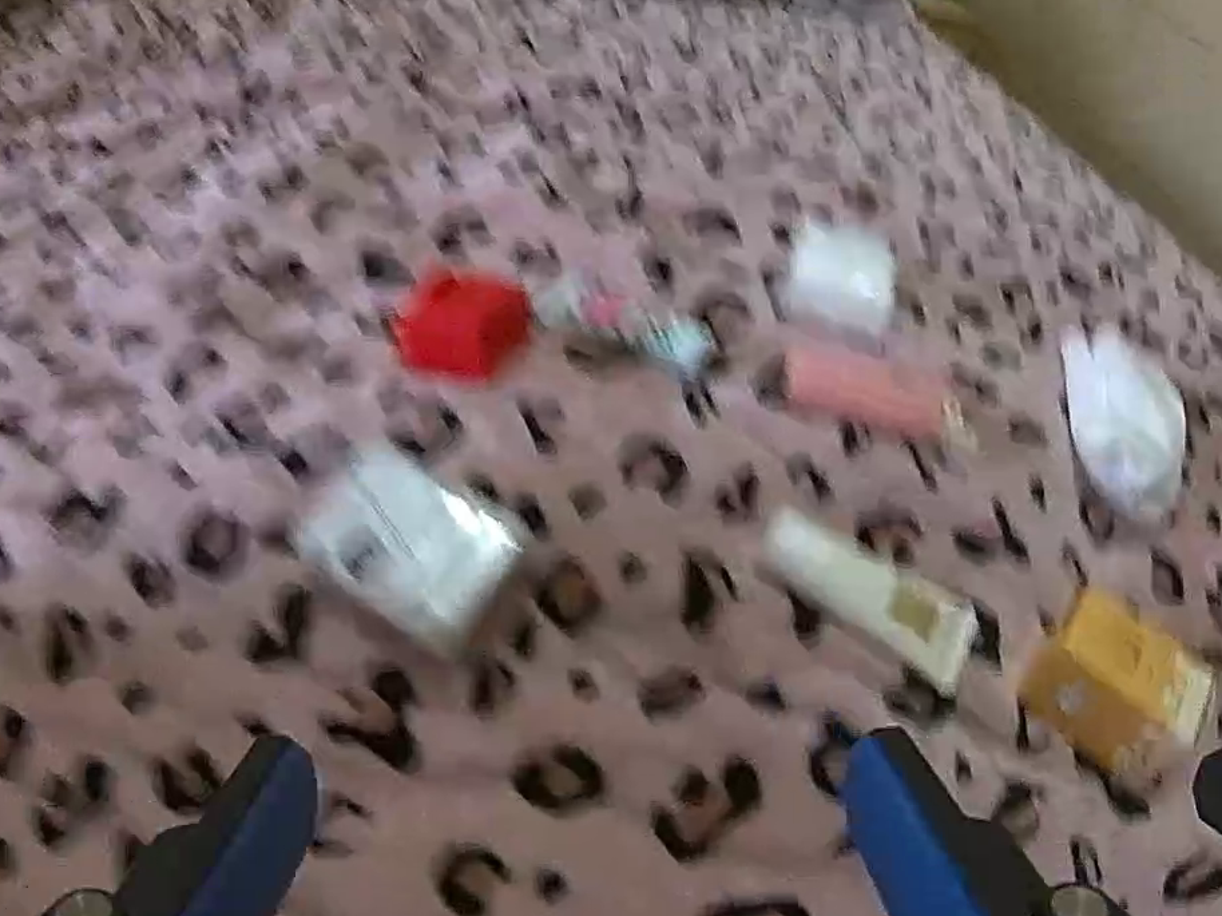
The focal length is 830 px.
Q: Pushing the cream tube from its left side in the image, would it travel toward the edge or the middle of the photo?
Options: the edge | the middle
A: the edge
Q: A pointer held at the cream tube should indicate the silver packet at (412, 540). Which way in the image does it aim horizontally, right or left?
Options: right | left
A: left
